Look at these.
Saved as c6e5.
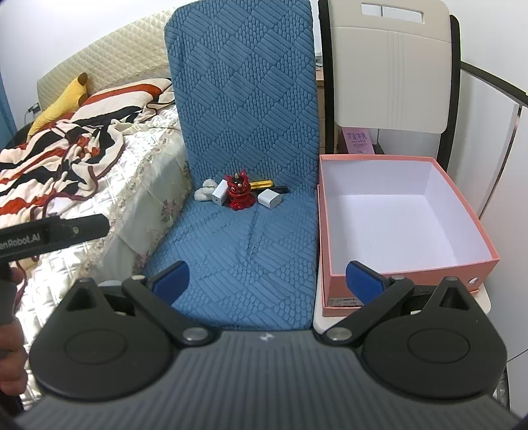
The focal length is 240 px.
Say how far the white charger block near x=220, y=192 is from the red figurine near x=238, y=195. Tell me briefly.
Straight line: 5.1 centimeters.
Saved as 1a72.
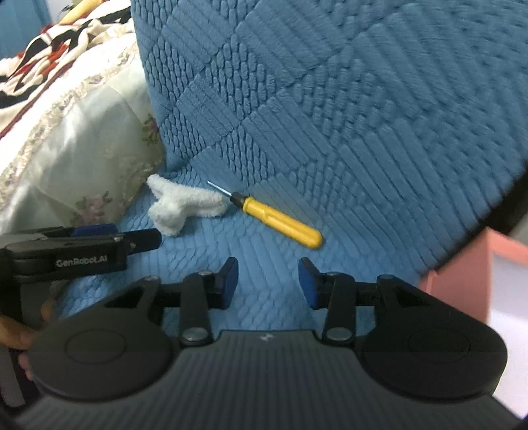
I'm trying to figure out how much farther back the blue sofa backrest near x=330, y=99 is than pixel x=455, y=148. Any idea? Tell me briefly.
By about 3.8 centimeters.
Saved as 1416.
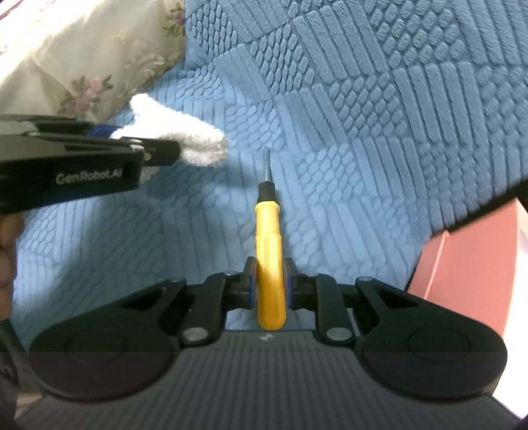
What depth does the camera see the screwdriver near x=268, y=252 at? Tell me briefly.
Estimated at 14.1 centimeters.
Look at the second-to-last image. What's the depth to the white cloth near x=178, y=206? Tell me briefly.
26.0 centimeters.
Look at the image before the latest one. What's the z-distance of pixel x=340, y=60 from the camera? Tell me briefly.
Estimated at 14.1 centimeters.
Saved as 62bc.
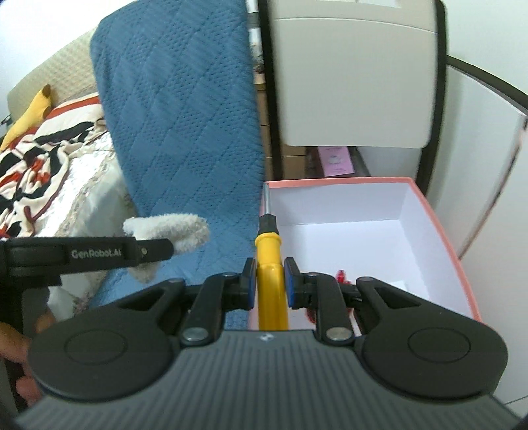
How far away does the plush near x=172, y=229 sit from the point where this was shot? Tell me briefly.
18.4 centimeters or so.
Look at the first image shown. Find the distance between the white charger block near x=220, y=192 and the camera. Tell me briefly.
Looks like 59.5 centimeters.
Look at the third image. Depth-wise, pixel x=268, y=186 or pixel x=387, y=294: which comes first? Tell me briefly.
Pixel x=387, y=294 is nearer the lens.
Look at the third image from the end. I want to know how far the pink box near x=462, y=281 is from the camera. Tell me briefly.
Looks like 12.7 centimeters.
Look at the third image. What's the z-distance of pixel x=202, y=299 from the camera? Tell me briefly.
About 7.5 centimeters.
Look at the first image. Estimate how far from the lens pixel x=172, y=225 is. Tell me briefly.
58.2 centimeters.
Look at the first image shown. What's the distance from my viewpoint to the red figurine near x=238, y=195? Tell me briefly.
57.7 centimeters.
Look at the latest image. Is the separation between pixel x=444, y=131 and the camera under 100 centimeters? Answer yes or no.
yes
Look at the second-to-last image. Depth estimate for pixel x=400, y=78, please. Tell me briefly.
I'd estimate 14.7 centimeters.
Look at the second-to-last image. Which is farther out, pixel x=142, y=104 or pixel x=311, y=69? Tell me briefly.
Pixel x=311, y=69, by depth.
